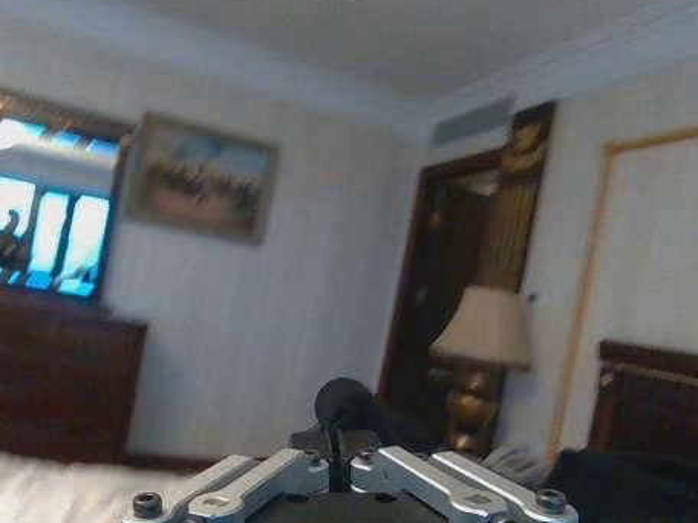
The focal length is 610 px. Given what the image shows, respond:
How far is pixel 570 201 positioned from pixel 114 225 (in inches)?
89.53

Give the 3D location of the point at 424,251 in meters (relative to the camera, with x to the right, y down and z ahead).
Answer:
(0.461, -0.059, 3.831)

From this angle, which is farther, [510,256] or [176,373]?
[176,373]

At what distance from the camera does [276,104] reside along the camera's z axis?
358.7cm

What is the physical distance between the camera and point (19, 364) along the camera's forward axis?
8.462 ft

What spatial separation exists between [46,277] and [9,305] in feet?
1.607

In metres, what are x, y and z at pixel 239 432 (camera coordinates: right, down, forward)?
(-0.657, 1.020, 3.516)

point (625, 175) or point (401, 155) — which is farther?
point (401, 155)

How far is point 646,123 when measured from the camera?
2.452m

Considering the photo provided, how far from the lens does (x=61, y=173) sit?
3.065 meters

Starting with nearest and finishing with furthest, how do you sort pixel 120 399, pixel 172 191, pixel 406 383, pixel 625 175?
pixel 625 175 < pixel 120 399 < pixel 172 191 < pixel 406 383

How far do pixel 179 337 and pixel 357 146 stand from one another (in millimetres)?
1592

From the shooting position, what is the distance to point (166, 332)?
3.329 metres

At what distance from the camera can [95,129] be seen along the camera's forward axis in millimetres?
3128

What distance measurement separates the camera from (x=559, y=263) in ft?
8.842

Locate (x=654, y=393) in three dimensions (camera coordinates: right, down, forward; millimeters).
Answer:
(1028, 451, 2107)

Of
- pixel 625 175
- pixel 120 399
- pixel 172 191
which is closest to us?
pixel 625 175

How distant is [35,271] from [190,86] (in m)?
1.317

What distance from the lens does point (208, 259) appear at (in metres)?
3.429

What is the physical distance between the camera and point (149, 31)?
10.755 feet

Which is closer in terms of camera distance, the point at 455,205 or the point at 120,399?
the point at 120,399

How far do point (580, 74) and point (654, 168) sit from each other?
0.672 meters

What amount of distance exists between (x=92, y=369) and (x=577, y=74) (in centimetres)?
259.0
